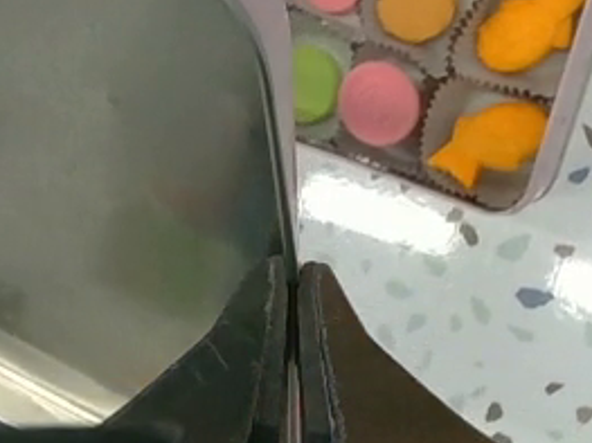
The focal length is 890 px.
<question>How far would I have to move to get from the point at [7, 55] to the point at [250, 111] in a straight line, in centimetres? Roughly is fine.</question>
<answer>Approx. 5 centimetres.</answer>
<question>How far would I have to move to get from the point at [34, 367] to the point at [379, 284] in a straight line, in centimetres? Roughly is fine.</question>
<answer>Approx. 29 centimetres.</answer>
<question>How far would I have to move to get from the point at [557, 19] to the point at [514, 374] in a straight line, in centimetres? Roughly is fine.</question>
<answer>Approx. 19 centimetres.</answer>
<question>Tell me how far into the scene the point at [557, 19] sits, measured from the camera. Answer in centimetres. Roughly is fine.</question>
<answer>Approx. 42 centimetres.</answer>
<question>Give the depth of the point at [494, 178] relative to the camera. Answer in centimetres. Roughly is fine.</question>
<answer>Approx. 44 centimetres.</answer>
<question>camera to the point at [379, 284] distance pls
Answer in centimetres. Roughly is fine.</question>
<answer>Approx. 51 centimetres.</answer>
